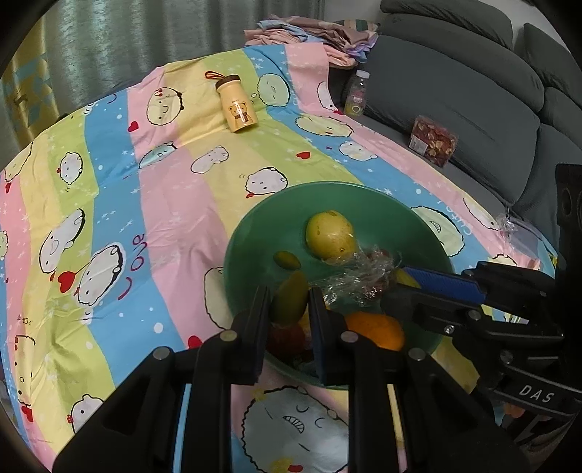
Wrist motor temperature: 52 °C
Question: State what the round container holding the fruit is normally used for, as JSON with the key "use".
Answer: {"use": "holding food or other items"}

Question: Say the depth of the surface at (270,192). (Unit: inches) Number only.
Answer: 13.0

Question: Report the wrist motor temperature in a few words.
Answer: 52 °C

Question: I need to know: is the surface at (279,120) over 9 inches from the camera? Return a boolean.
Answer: true

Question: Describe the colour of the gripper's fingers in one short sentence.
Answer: The gripper's fingers are black.

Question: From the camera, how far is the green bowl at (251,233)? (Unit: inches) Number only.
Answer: 8.2

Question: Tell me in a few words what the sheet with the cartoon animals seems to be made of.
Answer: Printed fabric

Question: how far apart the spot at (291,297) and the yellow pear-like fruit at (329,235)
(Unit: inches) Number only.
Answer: 4.9

